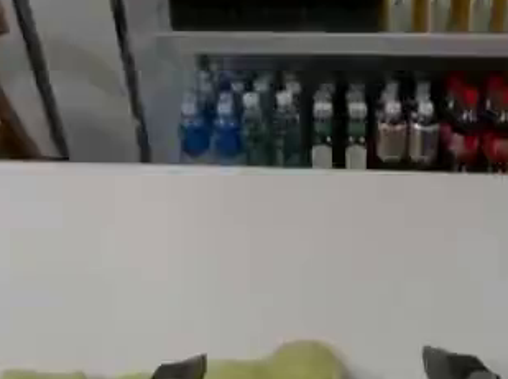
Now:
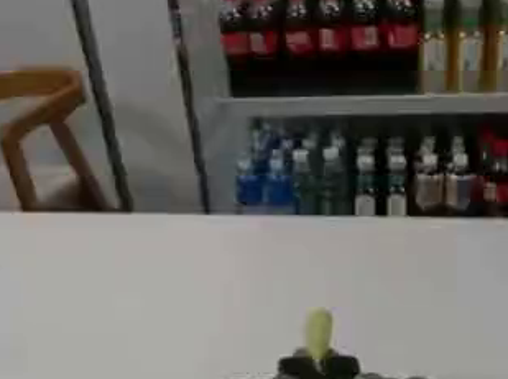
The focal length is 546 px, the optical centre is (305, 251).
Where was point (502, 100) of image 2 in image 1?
[473, 43]
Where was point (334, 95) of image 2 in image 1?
[289, 31]
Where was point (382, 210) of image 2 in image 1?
[340, 163]
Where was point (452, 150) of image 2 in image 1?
[417, 97]
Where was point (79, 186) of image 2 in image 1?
[1, 130]
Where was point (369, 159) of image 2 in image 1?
[326, 106]
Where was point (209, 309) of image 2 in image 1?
[117, 296]
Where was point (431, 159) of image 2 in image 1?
[394, 108]
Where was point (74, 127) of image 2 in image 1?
out of view
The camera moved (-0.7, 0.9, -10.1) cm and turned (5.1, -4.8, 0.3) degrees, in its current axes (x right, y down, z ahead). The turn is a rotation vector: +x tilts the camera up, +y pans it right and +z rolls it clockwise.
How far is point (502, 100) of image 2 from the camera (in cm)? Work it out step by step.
Match in image 1: (473, 43)
Lens distortion: small
Without the rotation = (473, 43) rotated by (-5.1, 4.8, -0.3) degrees = (518, 91)
Disparity in x = 518 − 502 = 16 px
Pixels from centre = 518 − 305 = 213 px
Depth = (focal length × move right − pixels from centre × move ahead) / disparity = (546 × (-0.7) − 213 × (-10.1)) / 16 = (-382.2 − (-2151.3)) / 16 = 1769.1 / 16 = 110.6 cm
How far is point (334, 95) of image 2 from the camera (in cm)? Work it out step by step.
Match in image 1: (289, 31)
Lens distortion: small
Without the rotation = (289, 31) rotated by (-5.1, 4.8, -0.3) degrees = (334, 85)
Disparity in y = 85 − 95 = -10 px
Pixels from centre = 85 − 251 = -166 px
Depth = (focal length × move down − pixels from centre × move ahead) / disparity = (546 × 0.9 − (-166) × (-10.1)) / (-10) = (491.4 − 1676.6) / (-10) = -1185.2 / (-10) = 118.5 cm
